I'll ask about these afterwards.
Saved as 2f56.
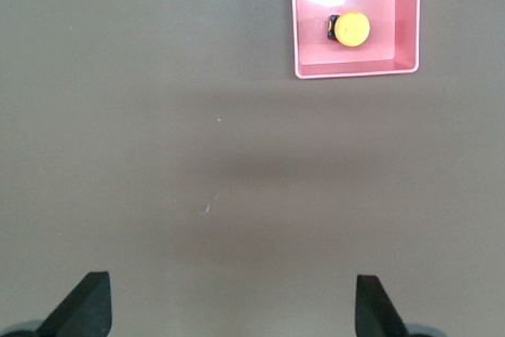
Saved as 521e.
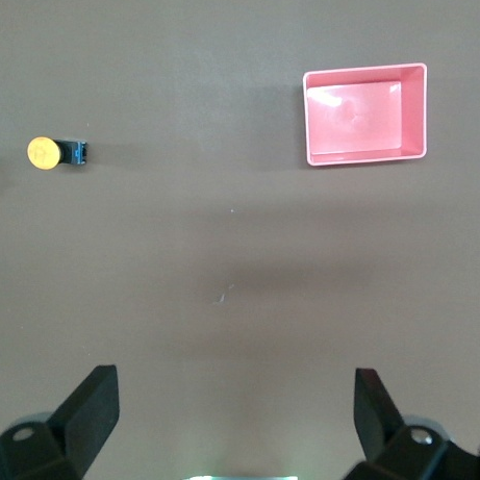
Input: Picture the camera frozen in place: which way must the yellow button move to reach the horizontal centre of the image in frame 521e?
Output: right
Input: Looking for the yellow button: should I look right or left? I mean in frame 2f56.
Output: right
